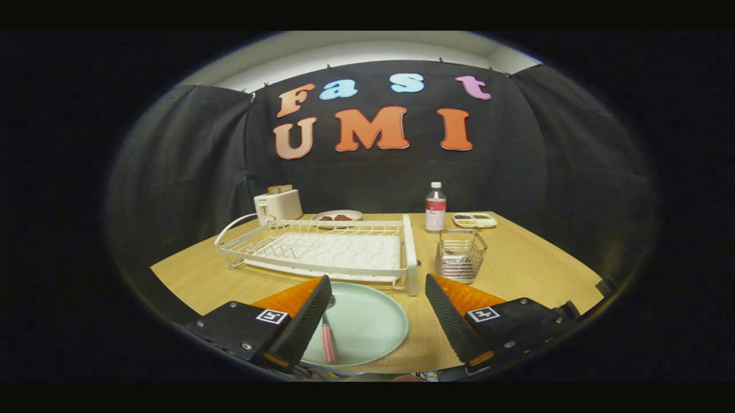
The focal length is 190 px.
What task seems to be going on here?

Possibly handling or tidying tableware

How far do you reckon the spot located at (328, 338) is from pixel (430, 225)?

That's roughly 46.7 centimeters.

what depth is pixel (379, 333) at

Its depth is about 18.8 centimeters.

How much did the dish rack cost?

The photo can't tell us what the dish rack cost.

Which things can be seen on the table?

Toaster, dish rack, plates, bottle, wire basket, utensil, divided dish

